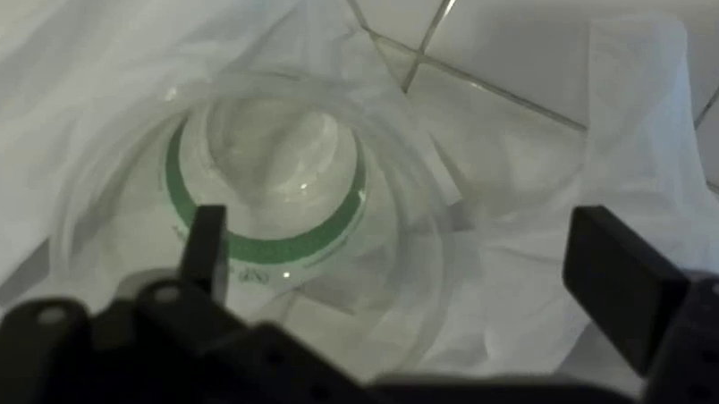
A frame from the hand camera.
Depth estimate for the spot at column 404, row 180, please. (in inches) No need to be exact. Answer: Approximately 10 inches.
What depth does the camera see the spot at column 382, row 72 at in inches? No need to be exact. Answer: Approximately 10 inches.
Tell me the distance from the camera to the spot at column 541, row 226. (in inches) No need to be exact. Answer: Approximately 10 inches.
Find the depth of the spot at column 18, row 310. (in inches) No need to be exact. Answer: Approximately 4 inches.
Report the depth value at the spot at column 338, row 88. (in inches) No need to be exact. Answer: Approximately 10 inches.
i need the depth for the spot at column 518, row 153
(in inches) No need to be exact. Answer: Approximately 11 inches.
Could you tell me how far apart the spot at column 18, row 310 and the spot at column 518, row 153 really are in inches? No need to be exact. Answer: Approximately 8 inches.
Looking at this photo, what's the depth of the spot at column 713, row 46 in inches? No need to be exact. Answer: Approximately 10 inches.
